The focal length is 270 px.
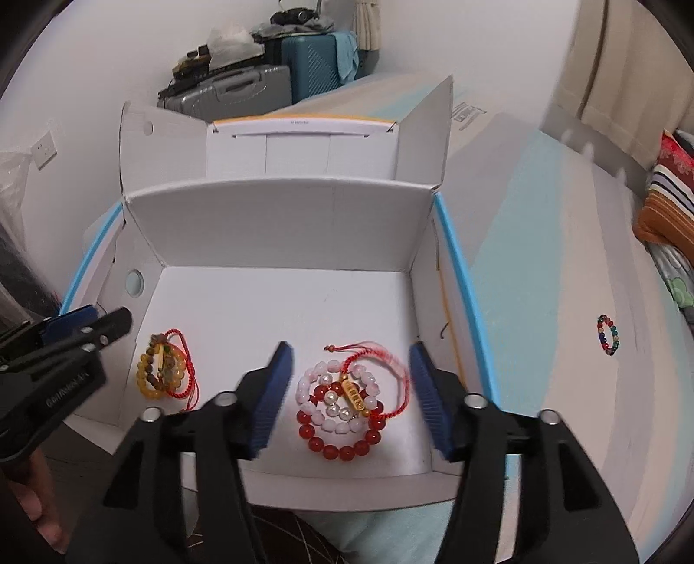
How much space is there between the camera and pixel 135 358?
0.222 meters

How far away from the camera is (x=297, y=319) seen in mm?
271

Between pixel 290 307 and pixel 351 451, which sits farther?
pixel 290 307

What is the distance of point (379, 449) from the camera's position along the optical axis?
0.201 m

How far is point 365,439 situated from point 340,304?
0.466ft

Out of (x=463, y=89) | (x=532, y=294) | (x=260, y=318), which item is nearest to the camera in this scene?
(x=260, y=318)

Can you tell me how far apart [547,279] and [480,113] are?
78.1cm

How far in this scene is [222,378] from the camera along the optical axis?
0.226 metres

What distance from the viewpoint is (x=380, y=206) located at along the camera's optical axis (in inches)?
9.46

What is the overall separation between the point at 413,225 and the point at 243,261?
196mm

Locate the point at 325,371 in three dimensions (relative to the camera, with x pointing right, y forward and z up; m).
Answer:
(-0.027, 0.236, -0.081)

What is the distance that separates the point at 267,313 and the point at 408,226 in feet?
0.563

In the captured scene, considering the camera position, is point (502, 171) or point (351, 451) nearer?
point (351, 451)

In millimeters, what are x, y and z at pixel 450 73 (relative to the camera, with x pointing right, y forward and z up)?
(421, 850, 924)

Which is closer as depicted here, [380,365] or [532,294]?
[380,365]

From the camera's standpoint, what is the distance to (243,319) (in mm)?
266

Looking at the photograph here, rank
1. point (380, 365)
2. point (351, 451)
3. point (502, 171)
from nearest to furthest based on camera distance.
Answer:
point (351, 451) < point (380, 365) < point (502, 171)

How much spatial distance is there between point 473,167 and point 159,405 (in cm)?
70.1

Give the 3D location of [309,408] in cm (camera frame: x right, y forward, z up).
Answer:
(-3.8, 20.7, -10.6)

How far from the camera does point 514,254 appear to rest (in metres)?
0.360

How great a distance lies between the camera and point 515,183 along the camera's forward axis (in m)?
0.515

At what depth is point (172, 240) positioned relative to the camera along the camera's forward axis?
262 mm

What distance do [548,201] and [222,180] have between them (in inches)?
25.69
